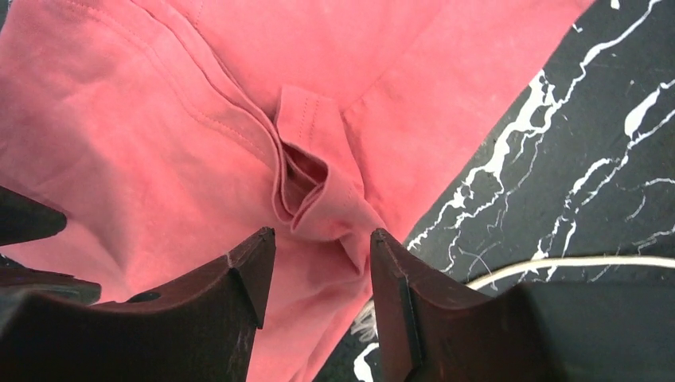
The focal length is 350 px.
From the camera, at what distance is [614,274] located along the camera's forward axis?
21.6cm

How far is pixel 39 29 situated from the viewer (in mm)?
181

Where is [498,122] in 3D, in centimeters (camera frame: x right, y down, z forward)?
(9.2, -4.1, 19.7)

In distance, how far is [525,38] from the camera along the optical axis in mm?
182

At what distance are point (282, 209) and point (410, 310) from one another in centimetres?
11.4

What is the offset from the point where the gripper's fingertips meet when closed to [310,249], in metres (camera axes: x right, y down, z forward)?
(-0.007, 0.012, 0.038)

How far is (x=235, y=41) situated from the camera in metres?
0.182

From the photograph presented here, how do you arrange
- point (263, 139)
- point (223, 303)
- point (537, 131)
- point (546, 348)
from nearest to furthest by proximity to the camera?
point (546, 348), point (223, 303), point (263, 139), point (537, 131)

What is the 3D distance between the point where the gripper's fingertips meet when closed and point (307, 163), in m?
0.044

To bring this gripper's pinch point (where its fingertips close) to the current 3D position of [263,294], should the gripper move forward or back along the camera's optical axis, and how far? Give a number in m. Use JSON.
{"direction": "back", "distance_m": 0.024}

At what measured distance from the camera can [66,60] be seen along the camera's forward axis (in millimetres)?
186

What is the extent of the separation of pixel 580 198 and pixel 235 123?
0.671 feet

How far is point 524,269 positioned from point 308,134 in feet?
0.522

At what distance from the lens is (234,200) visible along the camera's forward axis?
7.43 inches

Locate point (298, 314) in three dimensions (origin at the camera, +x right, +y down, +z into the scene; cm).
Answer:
(-2.2, 6.8, 19.6)

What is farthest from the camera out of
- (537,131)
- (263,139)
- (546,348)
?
(537,131)

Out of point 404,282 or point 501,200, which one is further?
point 501,200

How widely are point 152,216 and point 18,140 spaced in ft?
0.286

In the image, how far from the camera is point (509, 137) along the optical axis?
199 millimetres

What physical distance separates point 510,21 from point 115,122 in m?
0.223

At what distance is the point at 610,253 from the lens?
213mm

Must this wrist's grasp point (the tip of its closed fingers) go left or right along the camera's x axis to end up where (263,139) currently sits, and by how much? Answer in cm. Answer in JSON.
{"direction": "left", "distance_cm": 3.0}

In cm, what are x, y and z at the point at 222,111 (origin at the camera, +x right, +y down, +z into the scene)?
(-5.9, -4.2, 17.5)

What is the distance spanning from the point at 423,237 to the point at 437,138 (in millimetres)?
63

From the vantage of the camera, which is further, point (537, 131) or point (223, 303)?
point (537, 131)

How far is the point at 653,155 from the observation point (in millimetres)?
197
